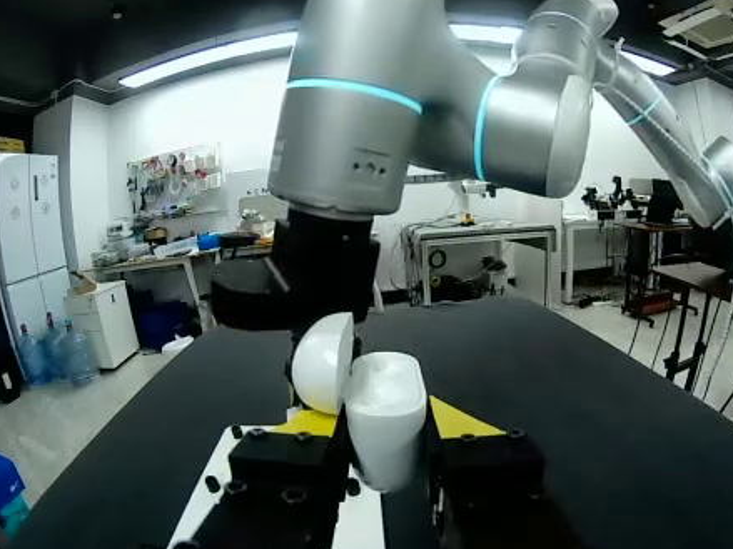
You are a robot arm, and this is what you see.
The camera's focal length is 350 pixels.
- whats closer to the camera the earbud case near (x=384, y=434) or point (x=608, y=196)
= earbud case near (x=384, y=434)
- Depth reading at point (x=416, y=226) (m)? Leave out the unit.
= 2.68
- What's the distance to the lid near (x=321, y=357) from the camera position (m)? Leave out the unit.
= 0.12
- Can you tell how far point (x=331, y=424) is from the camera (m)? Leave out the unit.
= 0.11
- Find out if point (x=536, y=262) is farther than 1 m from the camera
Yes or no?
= yes
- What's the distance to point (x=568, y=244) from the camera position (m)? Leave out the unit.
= 2.68
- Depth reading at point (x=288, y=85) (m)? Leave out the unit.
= 0.20
